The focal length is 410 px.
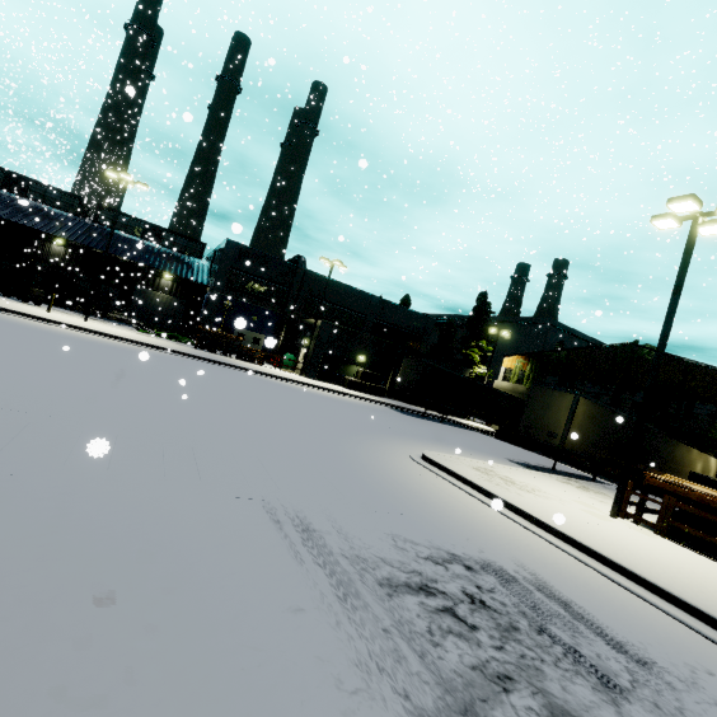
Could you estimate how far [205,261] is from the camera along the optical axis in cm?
4652

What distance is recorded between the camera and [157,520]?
5.17 meters

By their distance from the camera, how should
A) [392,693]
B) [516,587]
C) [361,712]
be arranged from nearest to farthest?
1. [361,712]
2. [392,693]
3. [516,587]

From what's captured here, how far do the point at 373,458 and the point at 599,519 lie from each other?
674cm

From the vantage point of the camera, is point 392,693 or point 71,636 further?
point 392,693

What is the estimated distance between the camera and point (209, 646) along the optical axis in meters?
3.42

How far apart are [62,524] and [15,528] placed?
415 millimetres

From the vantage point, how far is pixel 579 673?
4620 millimetres

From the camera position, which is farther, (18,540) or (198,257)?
(198,257)

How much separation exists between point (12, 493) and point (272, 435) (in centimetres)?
699

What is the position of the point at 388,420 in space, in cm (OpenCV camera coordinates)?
(170, 355, 2330)

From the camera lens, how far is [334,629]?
410cm

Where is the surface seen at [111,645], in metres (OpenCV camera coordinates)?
(-1.93, 2.24, 3.15)

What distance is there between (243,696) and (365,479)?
688 centimetres

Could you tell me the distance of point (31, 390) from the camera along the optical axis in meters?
9.05

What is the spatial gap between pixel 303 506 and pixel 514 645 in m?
3.66

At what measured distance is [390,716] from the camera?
3.27 meters

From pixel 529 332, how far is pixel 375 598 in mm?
61402

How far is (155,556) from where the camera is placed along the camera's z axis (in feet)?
14.6

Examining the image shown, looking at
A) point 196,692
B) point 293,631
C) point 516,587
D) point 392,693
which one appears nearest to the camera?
point 196,692

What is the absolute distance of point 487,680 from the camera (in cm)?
403

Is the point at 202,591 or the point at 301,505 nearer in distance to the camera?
the point at 202,591

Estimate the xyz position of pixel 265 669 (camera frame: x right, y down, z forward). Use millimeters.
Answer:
(-772, 2570, 3358)
